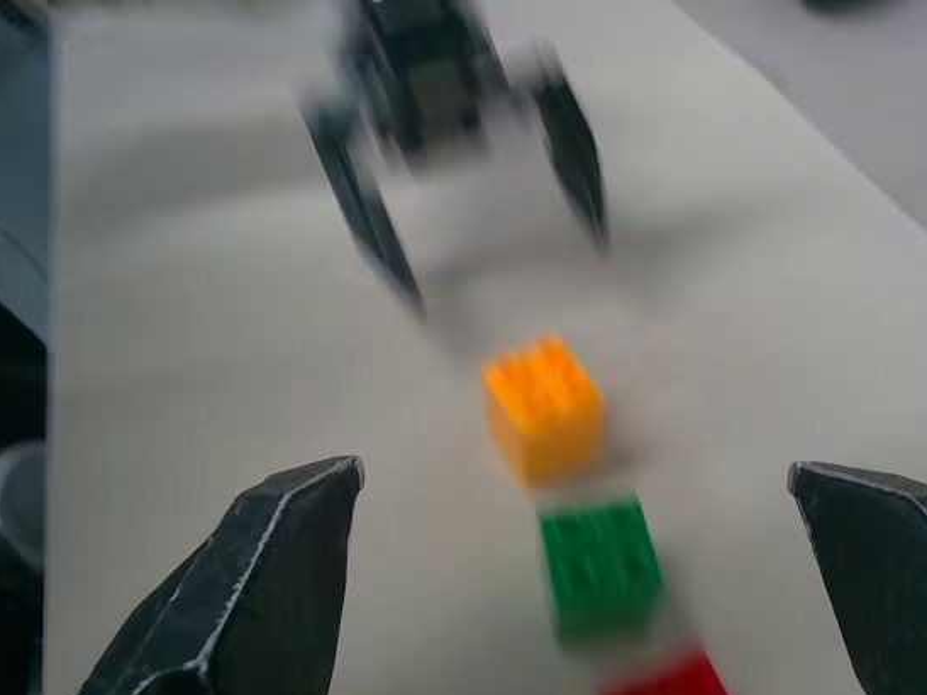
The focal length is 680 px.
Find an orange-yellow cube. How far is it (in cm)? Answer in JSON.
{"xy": [544, 402], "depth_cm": 21.5}
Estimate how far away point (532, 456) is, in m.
0.222
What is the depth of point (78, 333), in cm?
28.1
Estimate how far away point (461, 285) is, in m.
0.288
